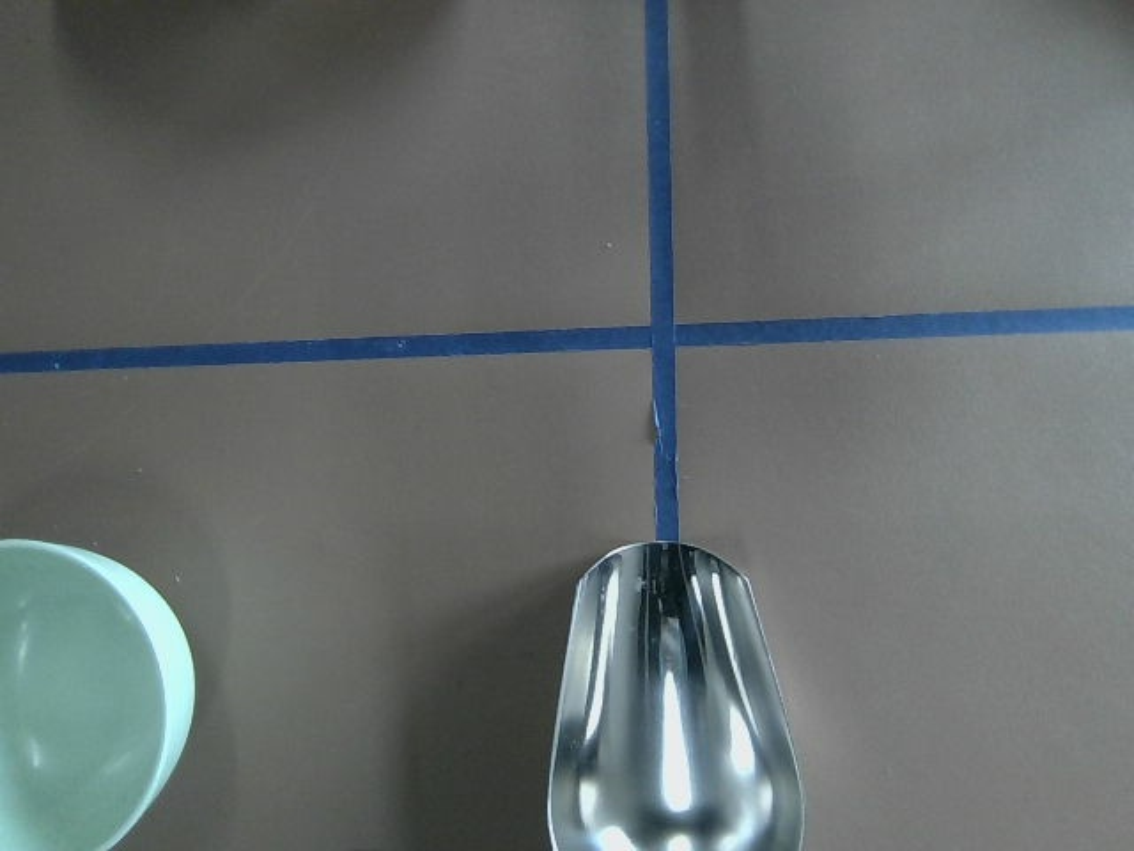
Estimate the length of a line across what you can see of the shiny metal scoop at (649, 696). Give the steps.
Real size: about 8.9 cm
Endpoints: (560, 696), (778, 696)
Size in pixels = 778 - 560 = 218 px
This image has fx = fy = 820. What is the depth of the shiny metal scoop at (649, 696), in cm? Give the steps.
Depth = focal length * real size / size in pixels = 820 * 8.9 / 218 = 33.5 cm
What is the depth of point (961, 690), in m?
0.340
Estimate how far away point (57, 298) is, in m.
0.394
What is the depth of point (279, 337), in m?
0.380
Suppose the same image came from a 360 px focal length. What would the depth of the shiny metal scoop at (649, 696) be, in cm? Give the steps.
Depth = focal length * real size / size in pixels = 360 * 8.9 / 218 = 14.7 cm
